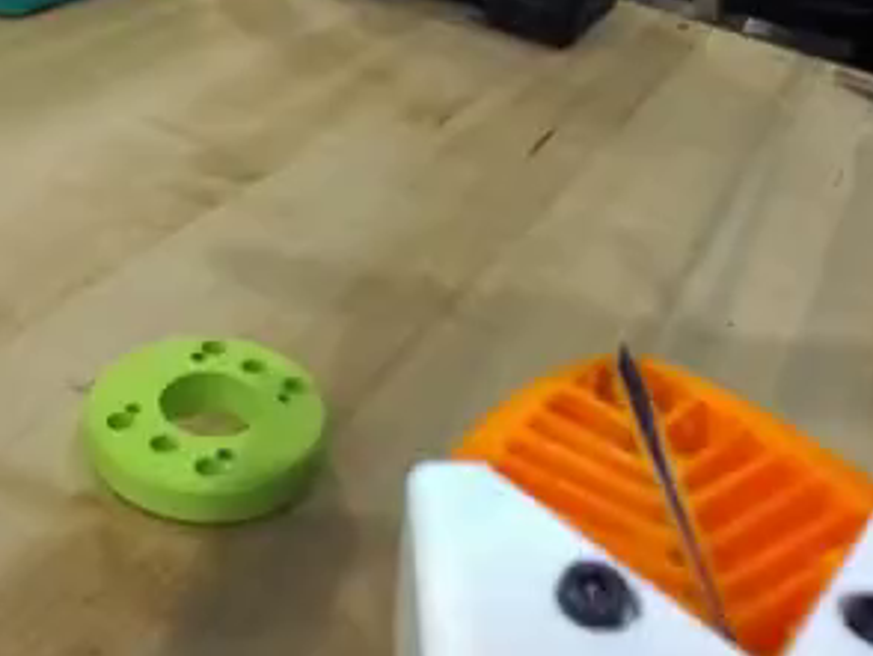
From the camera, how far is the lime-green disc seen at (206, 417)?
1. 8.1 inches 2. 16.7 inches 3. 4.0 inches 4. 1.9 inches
2
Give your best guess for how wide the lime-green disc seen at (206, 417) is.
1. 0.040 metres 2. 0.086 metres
2
